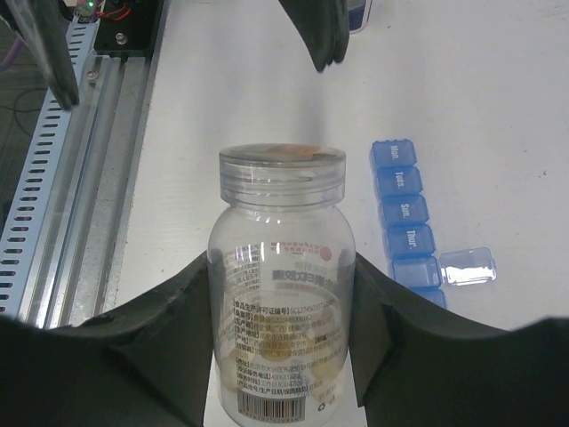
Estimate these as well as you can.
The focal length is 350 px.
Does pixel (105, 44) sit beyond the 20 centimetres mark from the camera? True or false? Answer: True
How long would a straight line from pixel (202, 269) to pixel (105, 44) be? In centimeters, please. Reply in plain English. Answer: Somewhere around 41 centimetres.
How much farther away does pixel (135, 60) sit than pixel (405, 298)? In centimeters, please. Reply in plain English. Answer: About 32 centimetres.
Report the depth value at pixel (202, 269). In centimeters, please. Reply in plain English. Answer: It's 12 centimetres away.
